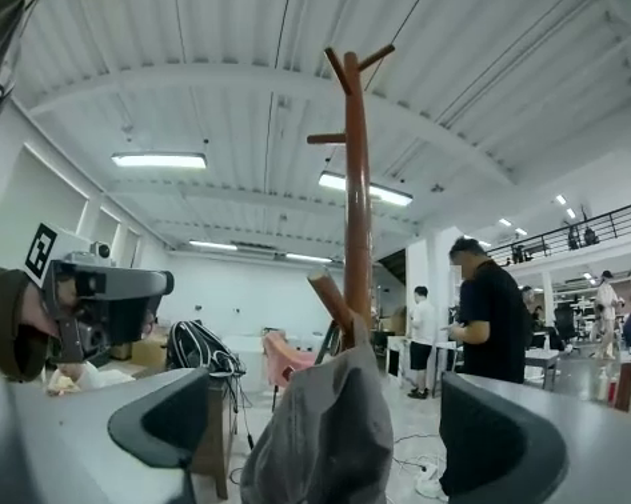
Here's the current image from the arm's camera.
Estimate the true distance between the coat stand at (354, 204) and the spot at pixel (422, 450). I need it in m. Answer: 2.16 meters.
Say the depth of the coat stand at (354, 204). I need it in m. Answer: 0.24 meters.
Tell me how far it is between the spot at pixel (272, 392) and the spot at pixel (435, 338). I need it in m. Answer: 2.48 meters.
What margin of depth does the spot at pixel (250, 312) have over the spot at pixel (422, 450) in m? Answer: 3.90 meters.
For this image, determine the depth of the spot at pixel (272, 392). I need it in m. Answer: 2.33 meters.
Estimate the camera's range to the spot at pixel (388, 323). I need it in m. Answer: 3.94 meters.
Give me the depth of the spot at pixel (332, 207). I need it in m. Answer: 3.31 meters.
